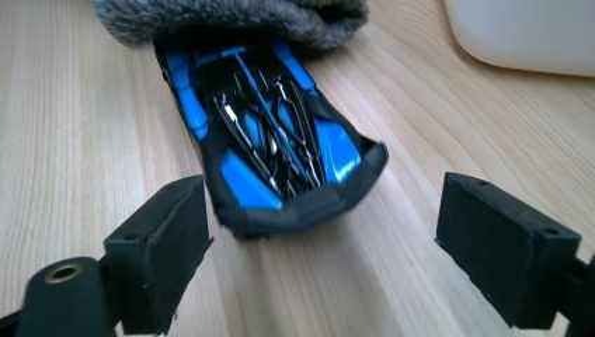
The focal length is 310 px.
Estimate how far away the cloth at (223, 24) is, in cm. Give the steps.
Actual size ≈ 13.4 cm
Endpoints: (104, 24), (362, 24)
Apparent size = 362 - 104 = 258 px
Depth = focal length × actual size / apparent size = 310 × 13.4 / 258 = 16.1 cm
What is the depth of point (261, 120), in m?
0.12
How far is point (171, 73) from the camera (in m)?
0.14
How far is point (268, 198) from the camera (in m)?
0.11
